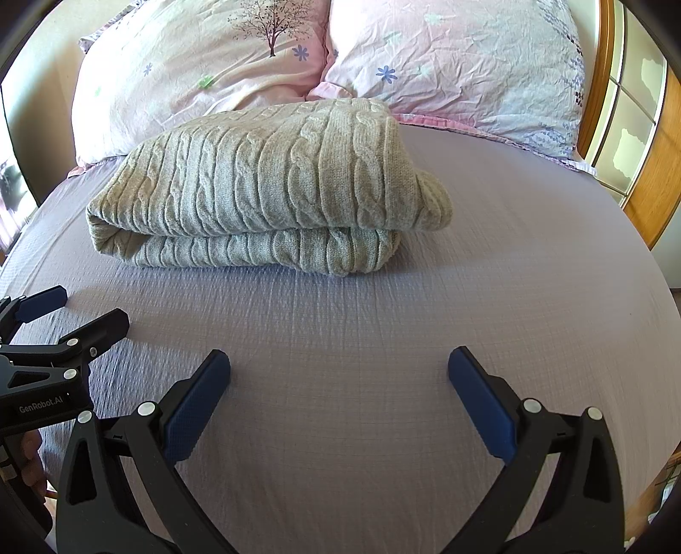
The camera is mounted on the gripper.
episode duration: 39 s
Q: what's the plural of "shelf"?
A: The plural of "shelf" is "shelves".
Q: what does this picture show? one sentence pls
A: A folded beige cable-knit item lies on a bed with a greyish sheet, in front of two patterned pillows, with black gripper jaws in the foreground.
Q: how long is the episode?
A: The episode is 39 seconds long.
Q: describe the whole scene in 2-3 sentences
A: A wide-angle view looks over a bed covered with a plain greyish-mauve sheet. A folded beige cable-knit item sits in front of two pale pillows with floral and tree prints. Black gripper fingers with dark blue pads reach in from the bottom, and another gripper is at the left edge with part of a hand below it.
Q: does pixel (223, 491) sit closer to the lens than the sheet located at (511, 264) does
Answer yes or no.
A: yes
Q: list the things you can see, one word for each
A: Sweater, pillows, sheet, bed, gripper, hand
